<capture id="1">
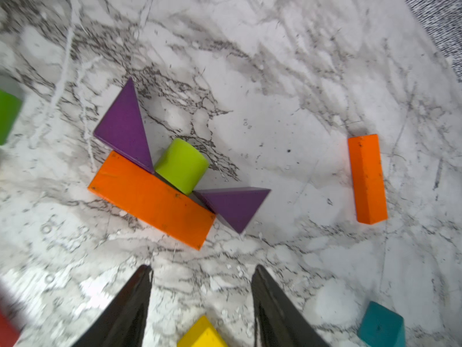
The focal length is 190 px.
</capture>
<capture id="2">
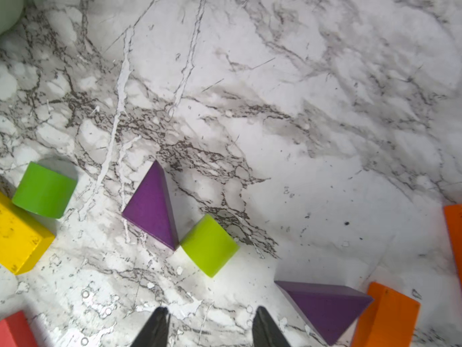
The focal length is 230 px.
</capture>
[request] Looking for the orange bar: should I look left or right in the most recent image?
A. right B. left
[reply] A. right
